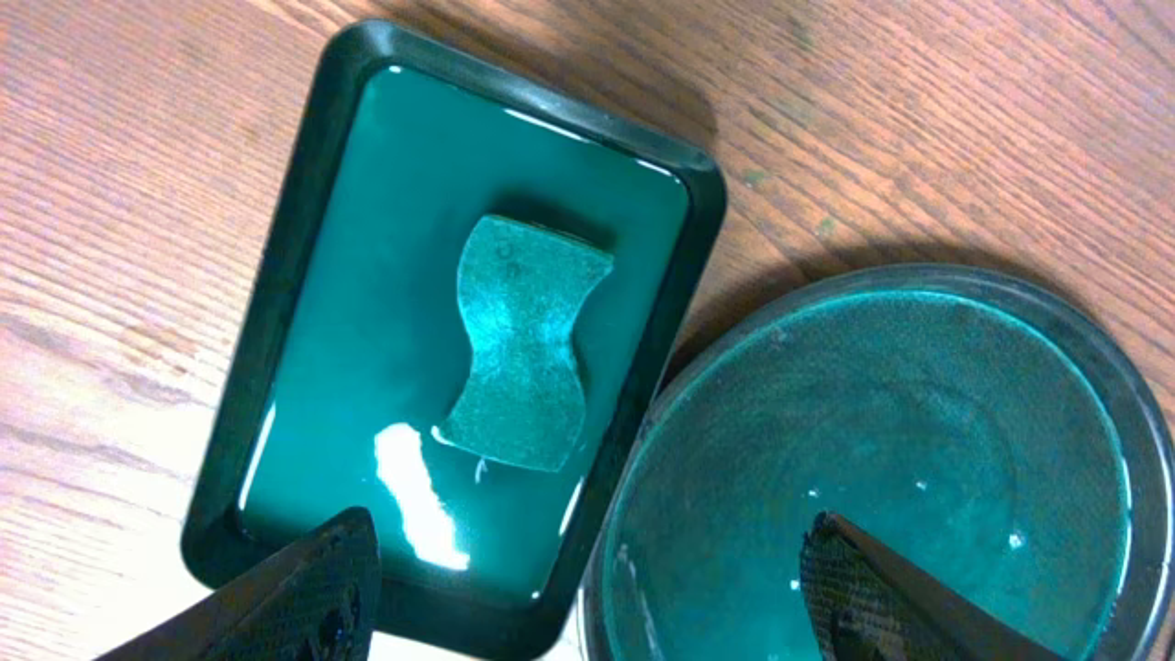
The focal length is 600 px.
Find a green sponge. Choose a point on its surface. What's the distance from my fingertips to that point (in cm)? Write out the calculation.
Where the fingertips would meet: at (585, 541), depth ≈ 9.5 cm
Green sponge: at (533, 268), depth ≈ 28.1 cm
Forward = object depth − fingertip depth = 28.1 − 9.5 = 18.6 cm
Right of the fingertips ≈ -2.6 cm
Down from the fingertips ≈ -6.3 cm
Straight-line distance = √(forward² + right² + down²) = √(18.6² + (-2.6)² + (-6.3)²) = 19.8 cm
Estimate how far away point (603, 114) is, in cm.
27.2
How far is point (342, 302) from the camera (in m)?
0.302
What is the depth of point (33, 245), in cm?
28.6
